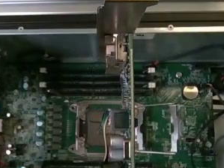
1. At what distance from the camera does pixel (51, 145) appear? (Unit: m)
0.398
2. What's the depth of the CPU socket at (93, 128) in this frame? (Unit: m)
0.401
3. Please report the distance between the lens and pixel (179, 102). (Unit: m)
0.411
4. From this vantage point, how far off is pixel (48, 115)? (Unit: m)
0.405
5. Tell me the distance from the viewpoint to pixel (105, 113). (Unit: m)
0.398
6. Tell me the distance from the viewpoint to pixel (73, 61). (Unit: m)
0.414
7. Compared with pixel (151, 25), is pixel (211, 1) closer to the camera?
no
